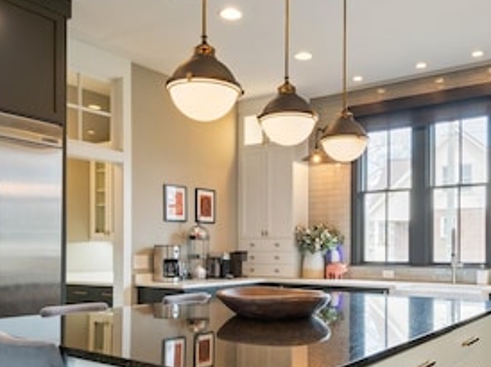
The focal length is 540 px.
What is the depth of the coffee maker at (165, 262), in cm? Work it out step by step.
Edges: (168, 244), (168, 280)
True size ≈ 35.3 cm
Size in pixels = 280 - 244 = 36 px
Depth = focal length · true size / size in pixels = 540 · 35.3 / 36 = 529.5 cm
